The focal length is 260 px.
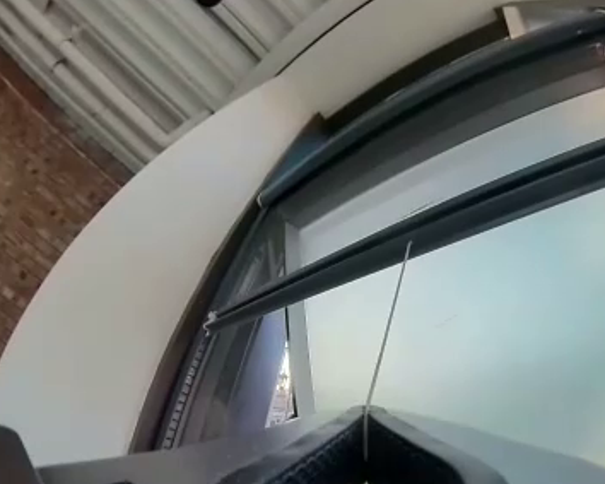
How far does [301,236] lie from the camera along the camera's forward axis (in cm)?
69.8

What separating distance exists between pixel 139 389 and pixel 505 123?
2.653 ft

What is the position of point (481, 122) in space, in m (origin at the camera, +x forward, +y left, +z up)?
(0.382, -0.307, 0.231)

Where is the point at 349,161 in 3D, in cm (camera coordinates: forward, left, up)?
(52.4, -9.2, 16.7)

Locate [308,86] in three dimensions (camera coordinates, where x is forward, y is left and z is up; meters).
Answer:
(1.154, -0.001, 0.723)

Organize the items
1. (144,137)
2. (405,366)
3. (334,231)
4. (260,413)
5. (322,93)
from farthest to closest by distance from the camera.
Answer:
(144,137) > (322,93) > (334,231) > (260,413) > (405,366)

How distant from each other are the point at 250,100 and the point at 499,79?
0.822 meters

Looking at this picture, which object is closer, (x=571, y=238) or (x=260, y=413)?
(x=571, y=238)

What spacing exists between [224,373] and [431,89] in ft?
2.073

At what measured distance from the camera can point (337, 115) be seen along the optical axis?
120.7cm

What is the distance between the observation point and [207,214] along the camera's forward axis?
64.5cm

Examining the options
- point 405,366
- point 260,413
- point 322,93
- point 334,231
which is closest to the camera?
point 405,366

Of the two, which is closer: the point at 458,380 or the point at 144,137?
the point at 458,380

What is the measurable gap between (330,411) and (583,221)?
57.0 cm

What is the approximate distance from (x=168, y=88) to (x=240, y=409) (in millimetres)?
1987

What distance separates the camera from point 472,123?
0.390 meters

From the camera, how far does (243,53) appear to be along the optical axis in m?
1.409

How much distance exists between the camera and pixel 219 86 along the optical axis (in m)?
1.573

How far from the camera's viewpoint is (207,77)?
1551 mm

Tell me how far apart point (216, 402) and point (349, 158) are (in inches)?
20.77

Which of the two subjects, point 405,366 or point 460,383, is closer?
point 460,383

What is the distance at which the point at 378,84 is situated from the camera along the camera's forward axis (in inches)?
41.54

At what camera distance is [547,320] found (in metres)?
0.237
